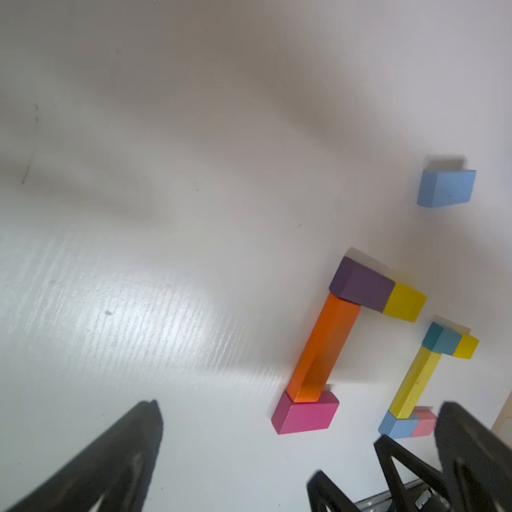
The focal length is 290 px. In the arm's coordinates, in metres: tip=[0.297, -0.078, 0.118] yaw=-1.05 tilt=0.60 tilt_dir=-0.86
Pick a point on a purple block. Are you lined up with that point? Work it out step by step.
Purple block: at (358, 285)
Where the gripper would land, going straight down: (204, 290)
Error right in the picture ≈ 0.116 m
Error up in the picture ≈ -0.021 m
Picture right, in the arm's axes = (cos(yaw), sin(yaw)) = (cos(-1.05), sin(-1.05)) = (0.498, -0.867)
Picture up, in the arm's axes = (-sin(yaw), cos(yaw)) = (0.867, 0.498)
Move = error right × picture right + error up × picture up = 0.116 × (0.498, -0.867) + (-0.021) × (0.867, 0.498) = (0.040, -0.111) m
Target = tip + move = (0.297, -0.078) + (0.040, -0.111) = (0.337, -0.189) m
Distance to move = √(0.040² + (-0.111)²) = 0.118 m
Lined up (within 0.02 m)? 0.118 ≥ 0.02, so no
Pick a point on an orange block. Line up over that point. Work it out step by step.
Orange block: at (338, 315)
Where the gripper would land, going straight down: (204, 290)
Error right in the picture ≈ 0.097 m
Error up in the picture ≈ -0.043 m
Picture right, in the arm's axes = (cos(yaw), sin(yaw)) = (cos(-1.05), sin(-1.05)) = (0.498, -0.867)
Picture up, in the arm's axes = (-sin(yaw), cos(yaw)) = (0.867, 0.498)
Move = error right × picture right + error up × picture up = 0.097 × (0.498, -0.867) + (-0.043) × (0.867, 0.498) = (0.011, -0.106) m
Target = tip + move = (0.297, -0.078) + (0.011, -0.106) = (0.308, -0.184) m
Distance to move = √(0.011² + (-0.106)²) = 0.107 m
Lined up already (within 0.02 m)? 0.107 ≥ 0.02, so no
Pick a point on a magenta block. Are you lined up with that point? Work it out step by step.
Magenta block: at (304, 417)
Where the gripper would land, going straight down: (204, 290)
Error right in the picture ≈ 0.066 m
Error up in the picture ≈ -0.128 m
Picture right, in the arm's axes = (cos(yaw), sin(yaw)) = (cos(-1.05), sin(-1.05)) = (0.498, -0.867)
Picture up, in the arm's axes = (-sin(yaw), cos(yaw)) = (0.867, 0.498)
Move = error right × picture right + error up × picture up = 0.066 × (0.498, -0.867) + (-0.128) × (0.867, 0.498) = (-0.078, -0.121) m
Target = tip + move = (0.297, -0.078) + (-0.078, -0.121) = (0.219, -0.199) m
Distance to move = √((-0.078)² + (-0.121)²) = 0.144 m
Lined up (within 0.02 m)? 0.144 ≥ 0.02, so no
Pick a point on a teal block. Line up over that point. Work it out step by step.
Teal block: at (440, 340)
Where the gripper would land, going straight down: (204, 290)
Error right in the picture ≈ 0.258 m
Error up in the picture ≈ -0.129 m
Picture right, in the arm's axes = (cos(yaw), sin(yaw)) = (cos(-1.05), sin(-1.05)) = (0.498, -0.867)
Picture up, in the arm's axes = (-sin(yaw), cos(yaw)) = (0.867, 0.498)
Move = error right × picture right + error up × picture up = 0.258 × (0.498, -0.867) + (-0.129) × (0.867, 0.498) = (0.017, -0.288) m
Target = tip + move = (0.297, -0.078) + (0.017, -0.288) = (0.314, -0.366) m
Distance to move = √(0.017² + (-0.288)²) = 0.289 m
Lined up already (within 0.02 m)? 0.289 ≥ 0.02, so no
